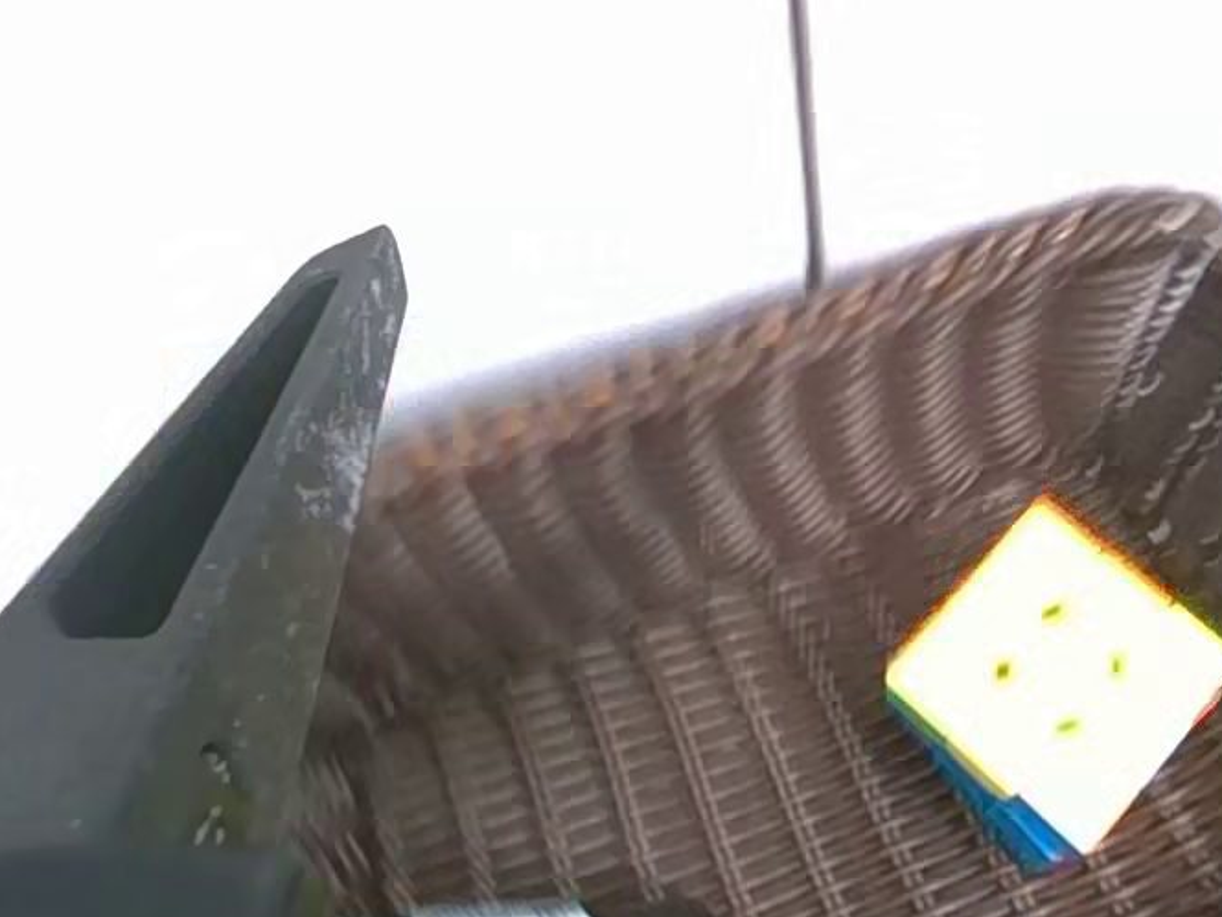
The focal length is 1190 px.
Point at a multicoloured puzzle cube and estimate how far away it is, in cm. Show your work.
Pixel: (1062, 669)
Edge pixels: (941, 602), (1152, 774)
Apparent span = √((1152 − 941)² + (774 − 602)²) = 272 px
Actual span ≈ 5.9 cm
Depth = focal length × actual span / apparent span = 1190 × 5.9 / 272 = 25.8 cm
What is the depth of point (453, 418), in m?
0.28
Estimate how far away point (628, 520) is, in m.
0.32
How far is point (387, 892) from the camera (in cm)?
30.8
